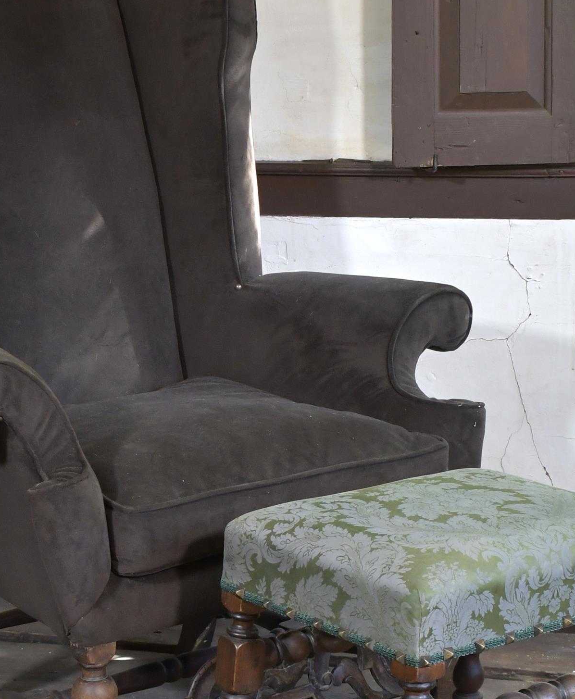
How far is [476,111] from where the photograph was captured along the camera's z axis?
2441mm

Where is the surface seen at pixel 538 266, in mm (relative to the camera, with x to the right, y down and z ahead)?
(493, -163, 2499)

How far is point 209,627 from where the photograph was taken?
225 cm

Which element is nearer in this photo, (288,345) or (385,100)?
(288,345)

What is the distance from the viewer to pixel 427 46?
244cm

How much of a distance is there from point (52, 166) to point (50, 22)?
260mm

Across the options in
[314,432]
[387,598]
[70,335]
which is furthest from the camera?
[70,335]

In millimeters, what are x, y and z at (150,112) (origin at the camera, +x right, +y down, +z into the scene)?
(-251, -431, 2299)

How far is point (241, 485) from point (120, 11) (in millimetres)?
1050

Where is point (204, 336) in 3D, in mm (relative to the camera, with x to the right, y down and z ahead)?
(-149, -23, 2239)

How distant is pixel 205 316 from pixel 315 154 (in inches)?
20.1

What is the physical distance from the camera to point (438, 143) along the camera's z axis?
2460 millimetres

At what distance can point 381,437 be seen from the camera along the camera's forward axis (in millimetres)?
1861

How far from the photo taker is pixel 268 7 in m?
2.56

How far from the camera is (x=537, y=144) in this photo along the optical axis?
2427mm

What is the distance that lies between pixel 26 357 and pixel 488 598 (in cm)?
100

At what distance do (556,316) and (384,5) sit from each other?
70 cm

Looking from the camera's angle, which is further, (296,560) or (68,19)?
(68,19)

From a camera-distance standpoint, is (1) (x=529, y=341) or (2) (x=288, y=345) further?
(1) (x=529, y=341)

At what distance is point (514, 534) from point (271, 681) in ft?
1.87

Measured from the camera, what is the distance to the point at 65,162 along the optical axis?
2.19 metres

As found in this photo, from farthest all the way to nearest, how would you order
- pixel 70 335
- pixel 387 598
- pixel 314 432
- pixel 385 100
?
pixel 385 100 → pixel 70 335 → pixel 314 432 → pixel 387 598

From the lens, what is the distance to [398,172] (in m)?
2.51
